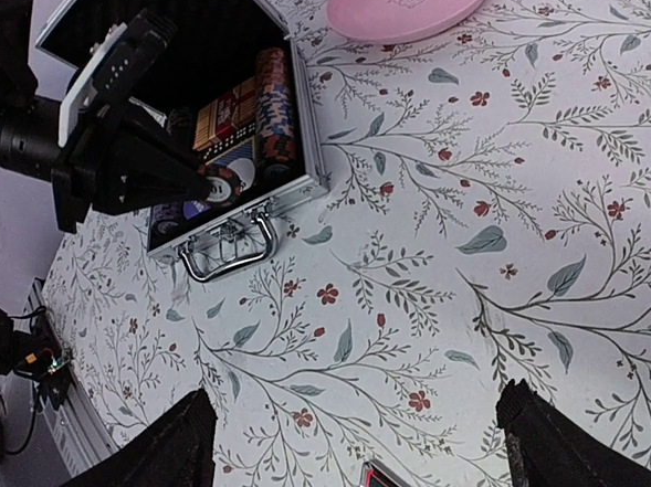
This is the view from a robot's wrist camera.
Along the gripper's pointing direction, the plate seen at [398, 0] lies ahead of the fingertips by 39.0cm.
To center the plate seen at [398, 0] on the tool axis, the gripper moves 5.4cm to the right and 15.3cm up.
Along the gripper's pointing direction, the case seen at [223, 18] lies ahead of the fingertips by 33.2cm.
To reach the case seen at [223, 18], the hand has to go left.
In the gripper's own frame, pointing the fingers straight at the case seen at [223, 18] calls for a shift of 13.2cm to the left and 13.2cm up.
